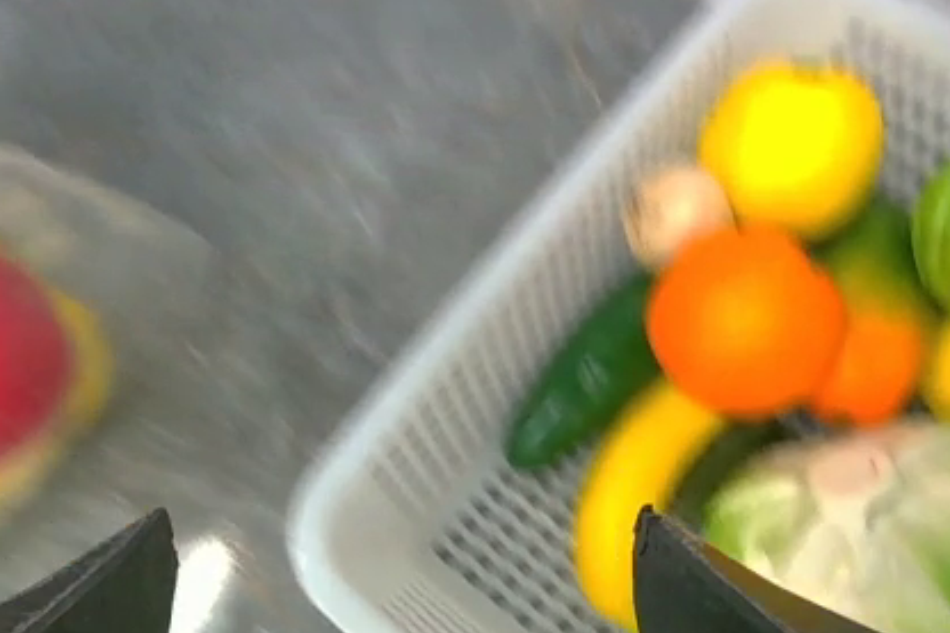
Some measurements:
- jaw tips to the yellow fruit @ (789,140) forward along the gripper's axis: 24.7 cm.
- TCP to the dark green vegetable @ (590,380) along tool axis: 19.3 cm.
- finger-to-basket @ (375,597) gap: 19.4 cm.
